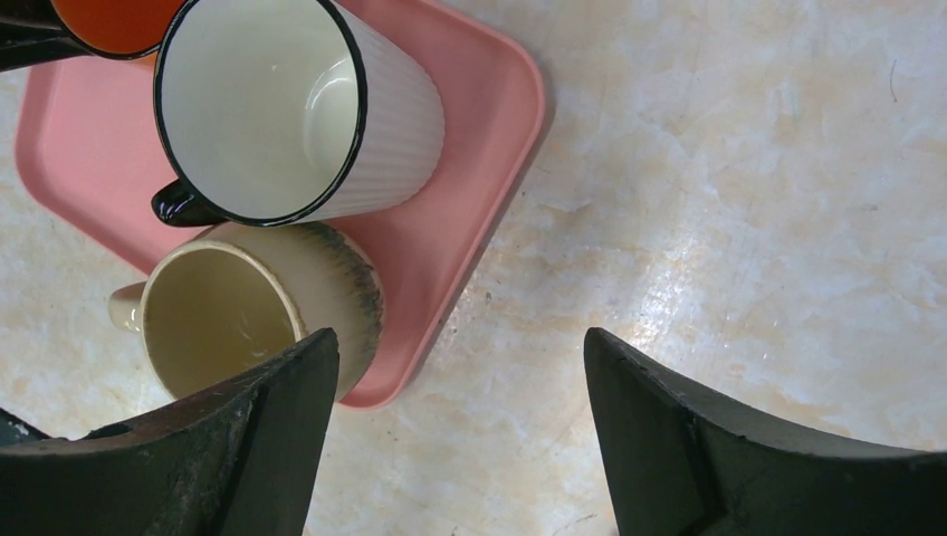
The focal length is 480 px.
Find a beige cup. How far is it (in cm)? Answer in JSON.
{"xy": [284, 284], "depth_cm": 19.0}
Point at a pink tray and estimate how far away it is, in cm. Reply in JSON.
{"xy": [89, 155], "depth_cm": 31.6}
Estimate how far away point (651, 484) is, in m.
0.096
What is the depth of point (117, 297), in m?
0.234
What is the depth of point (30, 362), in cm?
36.8
